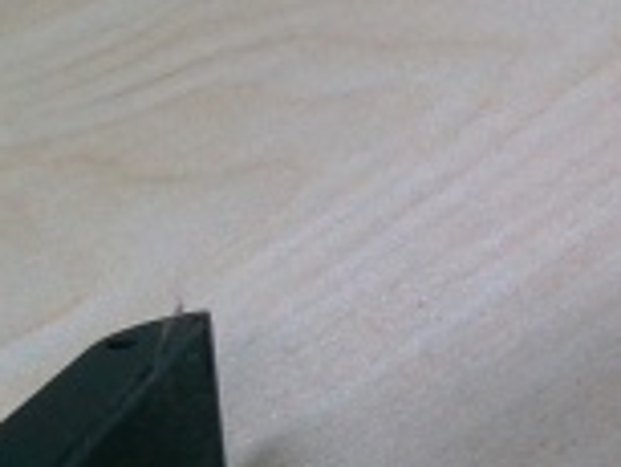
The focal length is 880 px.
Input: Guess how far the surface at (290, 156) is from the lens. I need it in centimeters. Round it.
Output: That's 13 centimeters.
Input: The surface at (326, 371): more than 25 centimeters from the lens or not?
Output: no
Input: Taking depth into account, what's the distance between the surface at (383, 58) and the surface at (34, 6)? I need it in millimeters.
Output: It comes to 57 millimeters.
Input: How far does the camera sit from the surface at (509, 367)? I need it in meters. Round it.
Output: It's about 0.11 meters away.
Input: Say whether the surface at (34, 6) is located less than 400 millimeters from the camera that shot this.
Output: yes
